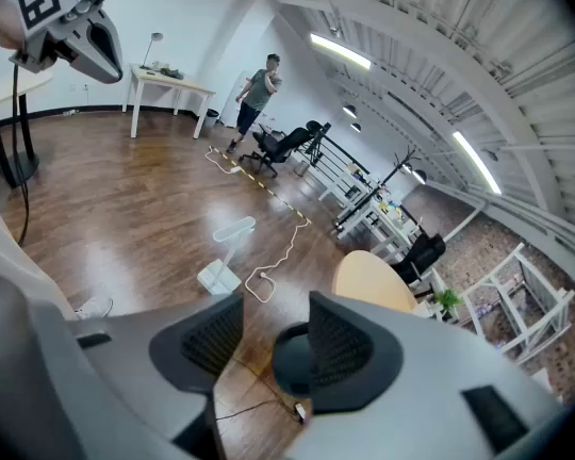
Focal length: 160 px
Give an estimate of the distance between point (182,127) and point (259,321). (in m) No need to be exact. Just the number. 2.8
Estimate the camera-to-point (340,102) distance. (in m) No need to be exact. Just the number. 5.3
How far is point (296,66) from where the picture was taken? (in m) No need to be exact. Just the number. 2.8
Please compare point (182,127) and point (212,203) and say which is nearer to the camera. point (212,203)
